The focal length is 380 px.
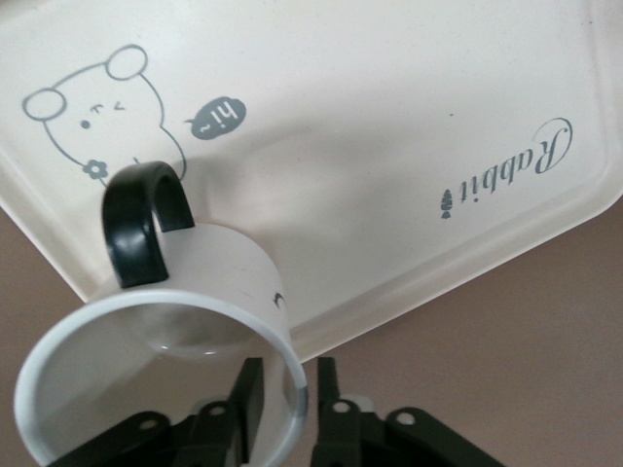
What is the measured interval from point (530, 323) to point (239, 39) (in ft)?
0.813

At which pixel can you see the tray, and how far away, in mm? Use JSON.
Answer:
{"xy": [389, 116], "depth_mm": 192}

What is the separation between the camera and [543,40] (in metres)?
0.191

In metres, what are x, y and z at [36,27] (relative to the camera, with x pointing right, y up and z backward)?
(-0.116, 0.087, -0.156)

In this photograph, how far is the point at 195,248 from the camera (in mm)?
154

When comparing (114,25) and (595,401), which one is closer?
(114,25)

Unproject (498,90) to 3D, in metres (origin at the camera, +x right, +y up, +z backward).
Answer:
(0.097, 0.077, -0.196)

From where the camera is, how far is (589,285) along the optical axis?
0.825 ft

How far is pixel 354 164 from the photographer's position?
0.648 ft

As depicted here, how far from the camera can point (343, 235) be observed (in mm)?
210

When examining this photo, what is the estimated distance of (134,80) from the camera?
168mm

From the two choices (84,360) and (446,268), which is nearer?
(84,360)

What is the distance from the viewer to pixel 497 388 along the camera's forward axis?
0.269 m

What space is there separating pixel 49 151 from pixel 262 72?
0.105 meters

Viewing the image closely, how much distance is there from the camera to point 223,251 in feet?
0.525

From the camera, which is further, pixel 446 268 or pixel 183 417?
pixel 446 268

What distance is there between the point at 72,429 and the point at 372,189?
168mm

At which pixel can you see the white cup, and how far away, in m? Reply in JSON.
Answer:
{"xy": [215, 264], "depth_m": 0.144}

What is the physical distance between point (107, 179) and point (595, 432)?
39.5cm
